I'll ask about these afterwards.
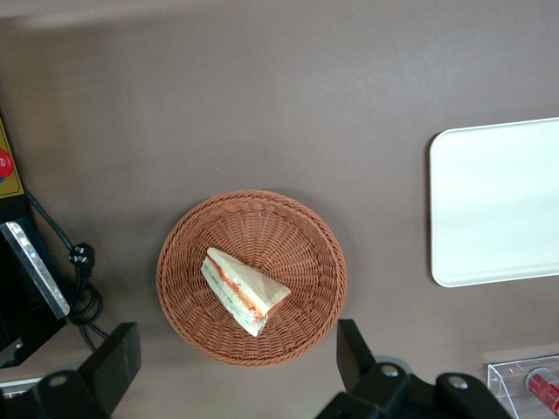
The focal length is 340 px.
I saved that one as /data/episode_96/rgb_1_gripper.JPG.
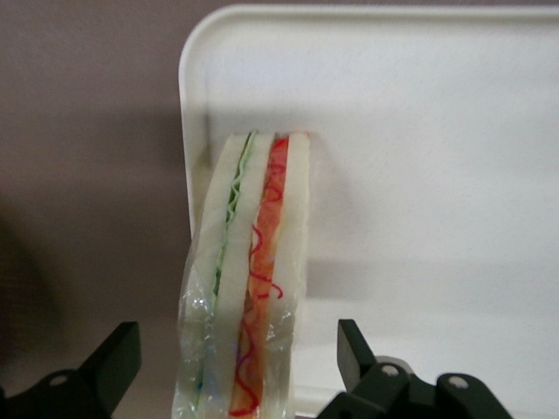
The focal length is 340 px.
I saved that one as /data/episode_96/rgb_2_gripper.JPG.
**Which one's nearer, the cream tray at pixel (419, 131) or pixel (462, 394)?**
pixel (462, 394)

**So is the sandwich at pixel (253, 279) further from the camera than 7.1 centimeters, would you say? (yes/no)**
yes

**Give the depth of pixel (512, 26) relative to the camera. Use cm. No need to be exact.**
16 centimeters

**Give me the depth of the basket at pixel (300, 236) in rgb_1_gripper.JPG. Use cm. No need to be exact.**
55 centimeters

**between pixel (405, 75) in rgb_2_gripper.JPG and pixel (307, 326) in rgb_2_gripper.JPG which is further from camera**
pixel (307, 326) in rgb_2_gripper.JPG

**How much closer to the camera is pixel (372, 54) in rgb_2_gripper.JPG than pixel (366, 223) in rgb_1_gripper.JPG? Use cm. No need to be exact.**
39 centimeters

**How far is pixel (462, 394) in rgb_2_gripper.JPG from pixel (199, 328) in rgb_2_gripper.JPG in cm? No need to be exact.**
9 centimeters

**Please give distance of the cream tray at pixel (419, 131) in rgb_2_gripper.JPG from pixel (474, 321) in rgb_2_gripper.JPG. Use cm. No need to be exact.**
13 centimeters

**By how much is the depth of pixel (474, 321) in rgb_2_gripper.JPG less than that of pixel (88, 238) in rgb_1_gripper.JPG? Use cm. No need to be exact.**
33 centimeters

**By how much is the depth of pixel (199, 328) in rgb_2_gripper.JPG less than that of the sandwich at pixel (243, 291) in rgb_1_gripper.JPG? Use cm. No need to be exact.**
34 centimeters

